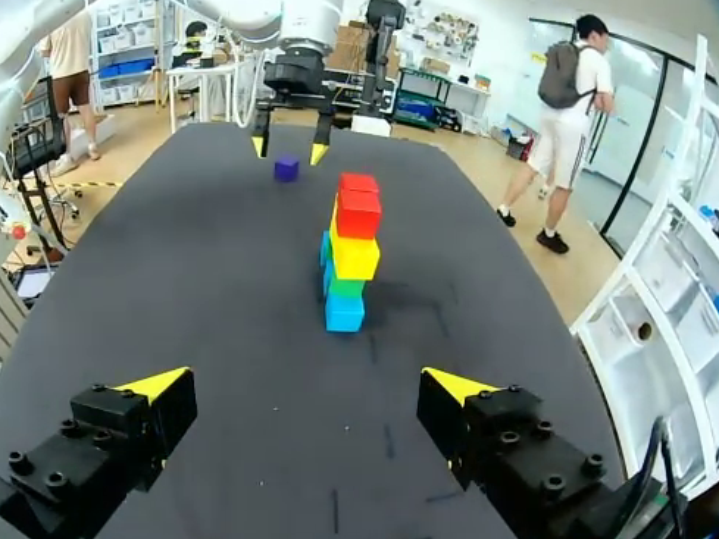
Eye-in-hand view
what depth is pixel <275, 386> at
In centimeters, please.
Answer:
23.5 centimeters
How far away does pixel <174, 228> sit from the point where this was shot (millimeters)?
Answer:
347 millimeters
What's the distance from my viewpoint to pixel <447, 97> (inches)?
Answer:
145.9 inches
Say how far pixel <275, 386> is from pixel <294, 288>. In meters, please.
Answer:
0.114 meters
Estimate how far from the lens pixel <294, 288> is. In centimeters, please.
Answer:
31.9 centimeters
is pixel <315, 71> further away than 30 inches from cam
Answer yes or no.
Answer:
No
